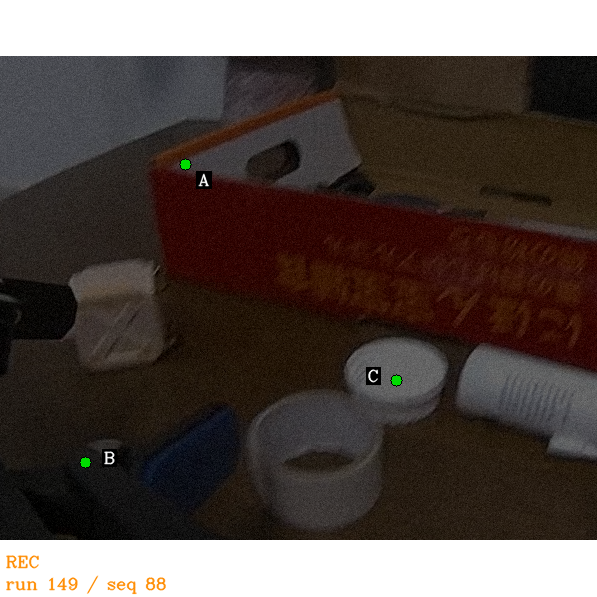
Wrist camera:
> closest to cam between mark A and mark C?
Mark C
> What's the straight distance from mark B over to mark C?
17.4 cm
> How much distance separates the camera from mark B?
9.0 cm
